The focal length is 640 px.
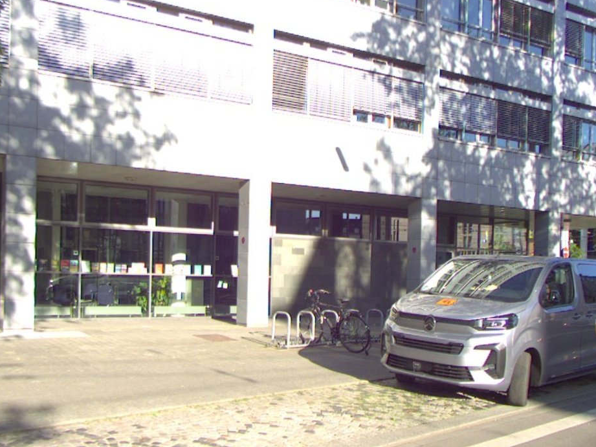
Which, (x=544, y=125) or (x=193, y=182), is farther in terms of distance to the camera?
(x=544, y=125)

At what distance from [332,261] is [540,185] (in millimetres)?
7611

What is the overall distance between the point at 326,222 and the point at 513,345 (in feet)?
53.5

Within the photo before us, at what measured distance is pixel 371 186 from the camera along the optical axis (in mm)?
18774

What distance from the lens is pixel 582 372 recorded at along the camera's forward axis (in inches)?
368

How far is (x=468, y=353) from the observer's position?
7.88 metres

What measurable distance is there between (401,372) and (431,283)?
4.36 feet

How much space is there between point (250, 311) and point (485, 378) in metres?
9.19

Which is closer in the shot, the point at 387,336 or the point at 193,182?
the point at 387,336

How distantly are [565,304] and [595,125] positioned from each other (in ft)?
60.2

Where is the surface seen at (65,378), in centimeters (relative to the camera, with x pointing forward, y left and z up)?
(789, 300, -192)

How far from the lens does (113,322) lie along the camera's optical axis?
50.7 ft

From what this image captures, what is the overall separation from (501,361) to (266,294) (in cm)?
933

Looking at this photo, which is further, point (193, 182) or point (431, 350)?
point (193, 182)

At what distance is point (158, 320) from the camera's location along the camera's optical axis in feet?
53.8

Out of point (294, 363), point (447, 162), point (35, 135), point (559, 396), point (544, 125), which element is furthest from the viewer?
point (544, 125)

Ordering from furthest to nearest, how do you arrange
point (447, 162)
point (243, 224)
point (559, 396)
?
point (447, 162), point (243, 224), point (559, 396)

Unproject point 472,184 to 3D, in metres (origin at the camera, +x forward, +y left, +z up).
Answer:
(21.11, -5.39, 1.12)

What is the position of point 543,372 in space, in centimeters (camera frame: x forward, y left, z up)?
(851, -312, -186)

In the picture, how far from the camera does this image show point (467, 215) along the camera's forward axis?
87.7ft

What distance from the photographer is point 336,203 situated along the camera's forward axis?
70.1 feet

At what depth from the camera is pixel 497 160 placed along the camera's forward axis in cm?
2186

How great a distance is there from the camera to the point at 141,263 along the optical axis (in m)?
17.5
